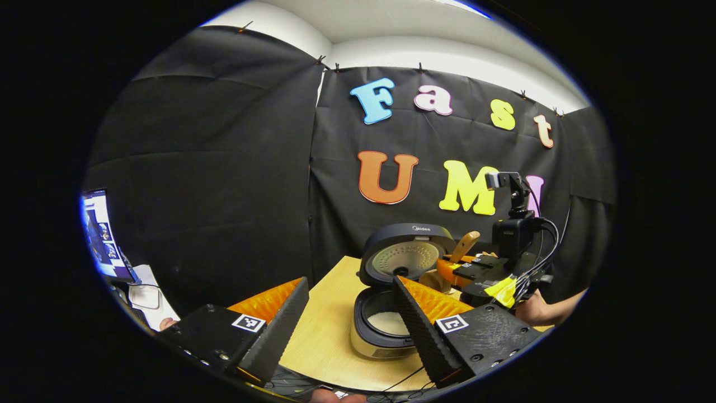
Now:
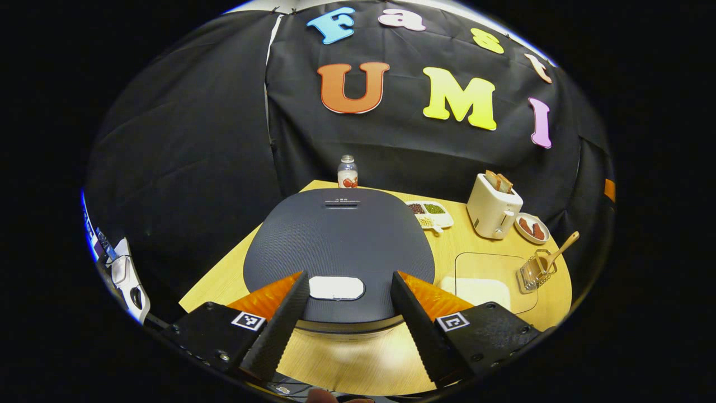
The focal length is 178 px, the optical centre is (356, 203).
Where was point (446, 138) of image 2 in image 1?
[453, 225]
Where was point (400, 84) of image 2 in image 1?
[424, 179]
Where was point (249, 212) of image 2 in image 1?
[279, 273]
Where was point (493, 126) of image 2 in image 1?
[492, 211]
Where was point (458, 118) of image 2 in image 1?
[466, 209]
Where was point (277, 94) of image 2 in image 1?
[319, 172]
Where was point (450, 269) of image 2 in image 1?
hidden
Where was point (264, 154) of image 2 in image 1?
[300, 224]
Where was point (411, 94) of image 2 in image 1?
[431, 188]
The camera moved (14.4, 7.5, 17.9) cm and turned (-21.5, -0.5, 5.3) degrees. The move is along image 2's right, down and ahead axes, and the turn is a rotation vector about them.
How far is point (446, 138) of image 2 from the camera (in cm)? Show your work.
In image 1: (453, 225)
Lens distortion: too large to triangulate
Depth by eye ≈ 60.5 cm
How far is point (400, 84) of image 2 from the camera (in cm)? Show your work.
In image 1: (424, 179)
Lens distortion: too large to triangulate
Depth by eye ≈ 54.6 cm
